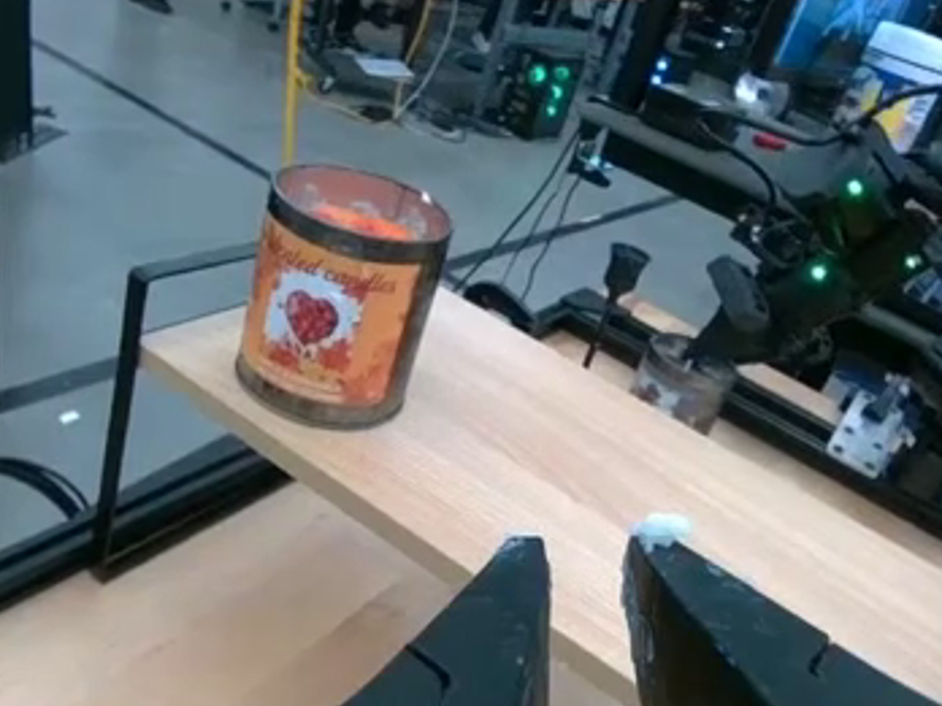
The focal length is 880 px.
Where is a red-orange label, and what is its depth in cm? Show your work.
Pixel: (326, 312)
Edge pixels: (252, 299), (399, 338)
Size in pixels = sqrt((399 - 252)^2 + (338 - 299)^2) = 152 px
True size: about 6.2 cm
Distance = focal length * true size / size in pixels = 880 * 6.2 / 152 = 35.9 cm
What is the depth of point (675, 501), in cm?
40.5
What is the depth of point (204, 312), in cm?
43.0
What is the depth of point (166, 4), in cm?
437.4
